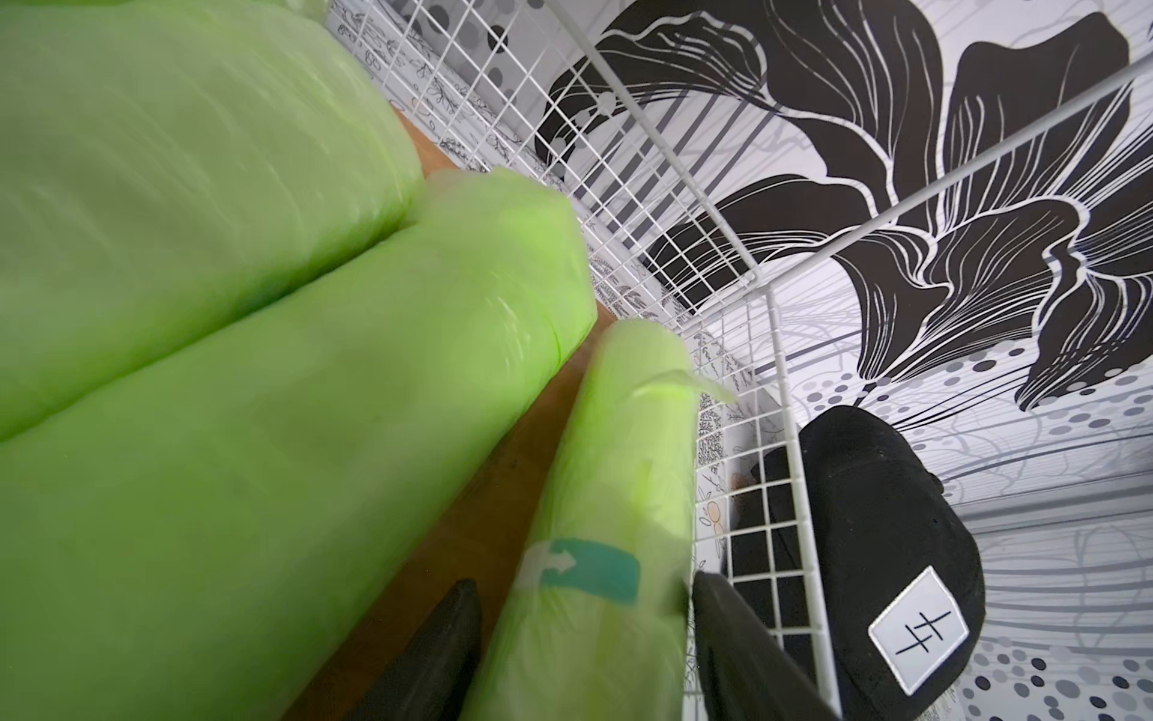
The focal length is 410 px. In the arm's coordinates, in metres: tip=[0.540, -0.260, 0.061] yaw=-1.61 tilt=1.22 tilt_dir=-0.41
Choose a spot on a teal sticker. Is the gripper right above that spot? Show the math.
Teal sticker: pixel (591, 571)
Going straight down, the gripper lands at: (584, 592)
Offset right in the picture ≈ -0.012 m
Offset up in the picture ≈ 0.002 m
Picture right, in the arm's axes = (cos(yaw), sin(yaw)) = (cos(-1.61), sin(-1.61)) = (-0.039, -0.999)
Picture up, in the arm's axes = (-sin(yaw), cos(yaw)) = (0.999, -0.039)
Move = offset right × picture right + offset up × picture up = -0.012 × (-0.039, -0.999) + 0.002 × (0.999, -0.039) = (0.002, 0.012) m
New position = tip + move = (0.540, -0.260) + (0.002, 0.012) = (0.542, -0.248) m
Distance to move = √(0.002² + 0.012²) = 0.012 m
Lined up (within 0.02 m)? 0.012 < 0.02, so yes
